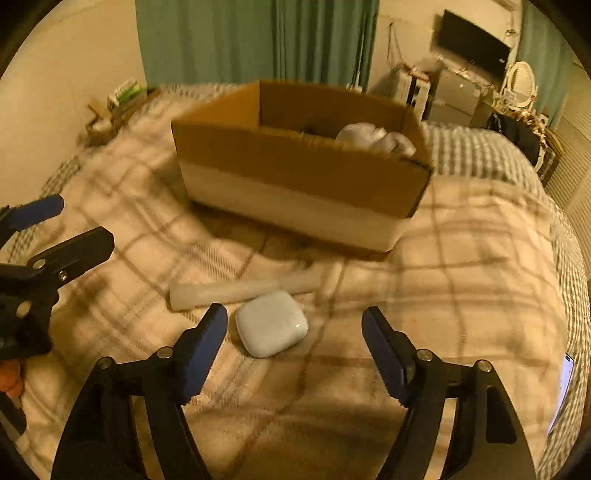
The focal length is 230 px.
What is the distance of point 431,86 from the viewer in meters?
1.23

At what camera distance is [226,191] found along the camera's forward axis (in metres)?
0.19

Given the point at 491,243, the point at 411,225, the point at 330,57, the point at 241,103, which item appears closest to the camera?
the point at 491,243

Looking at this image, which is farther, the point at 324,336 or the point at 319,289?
the point at 319,289

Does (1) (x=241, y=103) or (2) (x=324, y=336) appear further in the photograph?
(1) (x=241, y=103)

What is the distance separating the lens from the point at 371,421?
0.08 meters

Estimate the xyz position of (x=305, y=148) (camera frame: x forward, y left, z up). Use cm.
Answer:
(14.0, -0.7, 6.5)

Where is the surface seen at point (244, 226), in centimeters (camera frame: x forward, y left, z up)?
(23.2, 5.2, 2.2)

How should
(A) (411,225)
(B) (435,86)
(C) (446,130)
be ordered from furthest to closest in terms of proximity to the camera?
(B) (435,86), (C) (446,130), (A) (411,225)

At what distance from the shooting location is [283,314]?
6.20 inches

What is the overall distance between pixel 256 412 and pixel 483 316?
150 millimetres

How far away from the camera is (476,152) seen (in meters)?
0.25

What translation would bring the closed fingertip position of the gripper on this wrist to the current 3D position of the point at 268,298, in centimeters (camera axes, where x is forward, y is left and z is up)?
(4.0, 2.1, -0.2)

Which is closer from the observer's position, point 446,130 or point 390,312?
point 390,312

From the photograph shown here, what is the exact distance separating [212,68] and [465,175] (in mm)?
1414

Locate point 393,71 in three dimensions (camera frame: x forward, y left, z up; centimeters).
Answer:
(141.2, -86.5, 154.6)

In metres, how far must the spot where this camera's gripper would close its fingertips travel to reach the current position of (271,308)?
0.04

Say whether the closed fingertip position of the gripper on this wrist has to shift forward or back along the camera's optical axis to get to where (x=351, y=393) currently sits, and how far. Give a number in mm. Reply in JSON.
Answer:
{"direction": "back", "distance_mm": 24}

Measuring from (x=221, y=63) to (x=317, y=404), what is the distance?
1.62m

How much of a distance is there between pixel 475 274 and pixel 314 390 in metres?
0.15

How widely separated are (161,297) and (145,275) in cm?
2.3

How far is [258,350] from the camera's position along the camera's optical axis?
14.0 centimetres

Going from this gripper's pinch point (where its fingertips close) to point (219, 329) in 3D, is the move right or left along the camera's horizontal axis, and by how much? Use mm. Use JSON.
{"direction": "left", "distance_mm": 36}

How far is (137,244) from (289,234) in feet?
0.46

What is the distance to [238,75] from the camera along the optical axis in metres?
1.26

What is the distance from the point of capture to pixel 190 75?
843 mm

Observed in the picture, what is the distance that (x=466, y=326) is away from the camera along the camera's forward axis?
4.12 inches
